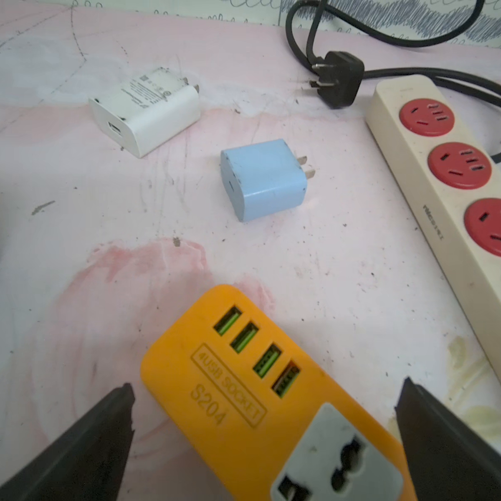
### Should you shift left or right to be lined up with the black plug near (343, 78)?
right

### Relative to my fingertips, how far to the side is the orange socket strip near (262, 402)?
left by 2mm

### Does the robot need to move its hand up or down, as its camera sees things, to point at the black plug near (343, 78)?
up

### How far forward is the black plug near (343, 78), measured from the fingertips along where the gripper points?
193mm

